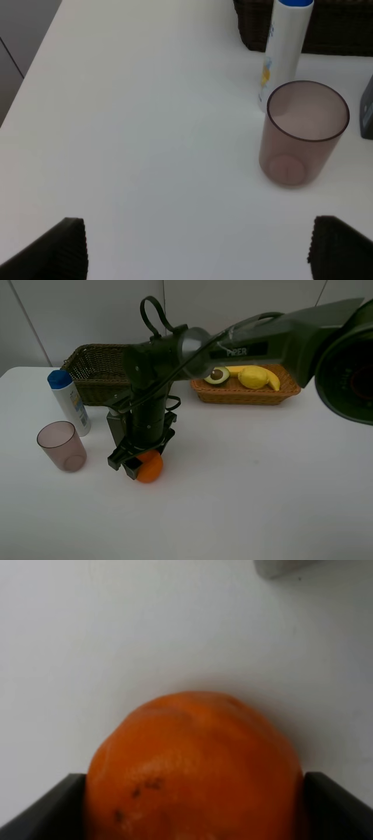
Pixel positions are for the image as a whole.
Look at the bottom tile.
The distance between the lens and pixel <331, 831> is 103 millimeters.
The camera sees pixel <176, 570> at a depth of 128 millimeters.
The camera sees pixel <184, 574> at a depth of 128 millimeters.
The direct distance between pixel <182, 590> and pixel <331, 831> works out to 94 millimeters.
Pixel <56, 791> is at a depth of 111 millimeters.
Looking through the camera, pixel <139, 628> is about 135 millimeters away.
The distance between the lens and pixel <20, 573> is 134 millimeters.
